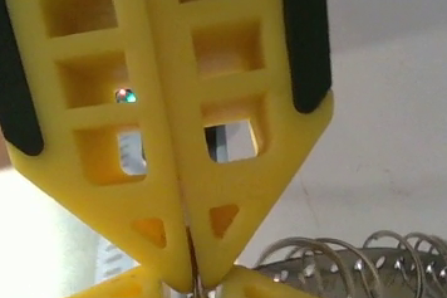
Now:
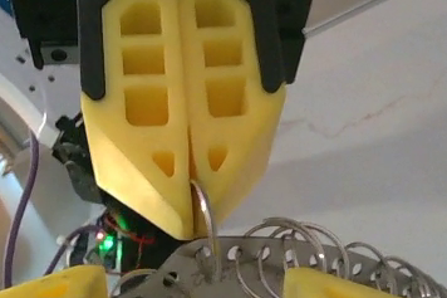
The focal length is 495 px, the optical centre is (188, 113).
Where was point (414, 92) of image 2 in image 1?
out of view
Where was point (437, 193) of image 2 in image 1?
out of view
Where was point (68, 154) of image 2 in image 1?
hidden
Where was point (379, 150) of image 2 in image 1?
out of view
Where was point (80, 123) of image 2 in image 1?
out of view
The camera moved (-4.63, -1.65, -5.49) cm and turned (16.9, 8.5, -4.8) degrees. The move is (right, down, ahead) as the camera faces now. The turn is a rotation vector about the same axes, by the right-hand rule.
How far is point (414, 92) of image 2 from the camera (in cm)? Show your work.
In image 1: out of view, so can't triangulate
Estimated depth ≈ 47.8 cm
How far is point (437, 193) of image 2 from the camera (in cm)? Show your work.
In image 1: out of view, so can't triangulate
Estimated depth ≈ 37.8 cm
